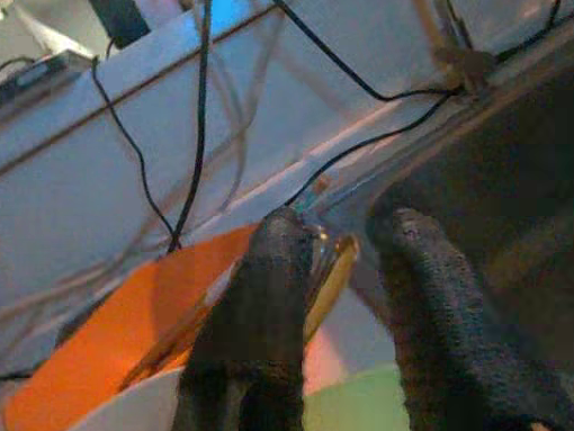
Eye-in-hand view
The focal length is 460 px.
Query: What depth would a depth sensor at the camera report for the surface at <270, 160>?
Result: 52.4 centimetres
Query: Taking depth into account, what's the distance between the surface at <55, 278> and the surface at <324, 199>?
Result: 30.0 centimetres
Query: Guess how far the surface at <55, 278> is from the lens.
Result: 50.1 centimetres
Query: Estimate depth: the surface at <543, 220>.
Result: 48.9 centimetres
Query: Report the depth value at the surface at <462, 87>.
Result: 52.1 centimetres
